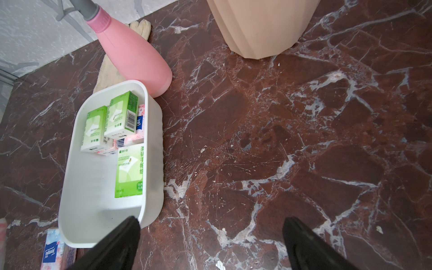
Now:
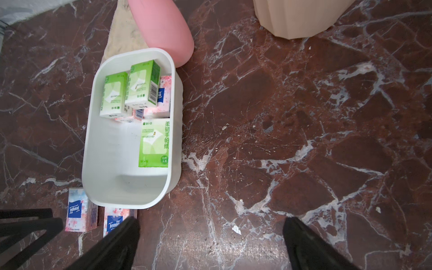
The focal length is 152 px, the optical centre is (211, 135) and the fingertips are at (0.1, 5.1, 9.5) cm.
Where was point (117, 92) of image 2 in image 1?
[96, 125]
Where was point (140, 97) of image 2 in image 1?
[117, 126]
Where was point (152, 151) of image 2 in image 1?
[128, 178]
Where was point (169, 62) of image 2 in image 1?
[143, 91]
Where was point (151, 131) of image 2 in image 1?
[127, 158]
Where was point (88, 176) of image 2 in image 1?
[66, 213]
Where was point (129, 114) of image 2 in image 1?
[109, 145]
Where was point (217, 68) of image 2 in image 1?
[194, 93]
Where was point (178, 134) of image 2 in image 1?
[157, 160]
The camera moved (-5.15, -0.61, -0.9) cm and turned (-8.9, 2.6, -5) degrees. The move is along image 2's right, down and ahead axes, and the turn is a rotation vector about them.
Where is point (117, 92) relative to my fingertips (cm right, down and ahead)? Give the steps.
Match in image 1: (96, 125)
Lens distortion: small
Without the rotation = (96, 125) rotated by (8.9, -2.6, 5) degrees = (84, 89)
Disparity in x = 84 - 117 = -33 px
Pixels from centre = 84 - 211 = -127 px
Depth = (focal length * move right - pixels from centre * move ahead) / disparity = (152 * (-5.15) - (-127) * (-0.9)) / (-33) = (-782.8 - 114.3) / (-33) = -897.1 / (-33) = 27.2 cm
Right of the camera ≈ -16.8 cm
Down from the camera ≈ -7.2 cm
From the fingertips = (right, down, depth) - fingertips = (-16.8, -7.2, 27.2) - (0.1, 5.1, 9.5) = (-16.9, -12.3, 17.7) cm
Between the fingers? no
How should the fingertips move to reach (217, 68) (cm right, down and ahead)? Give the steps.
Match in image 1: (194, 93)
Lens distortion: small
Without the rotation = (194, 93) rotated by (8.9, -2.6, 5) degrees = (191, 64)
Disparity in x = 191 - 217 = -26 px
Pixels from centre = 191 - 211 = -20 px
Depth = (focal length * move right - pixels from centre * move ahead) / disparity = (152 * (-5.15) - (-20) * (-0.9)) / (-26) = (-782.8 - 18) / (-26) = -800.8 / (-26) = 30.8 cm
Right of the camera ≈ 1.3 cm
Down from the camera ≈ -12.7 cm
From the fingertips = (right, down, depth) - fingertips = (1.3, -12.7, 30.8) - (0.1, 5.1, 9.5) = (1.2, -17.8, 21.3) cm
Between the fingers? no
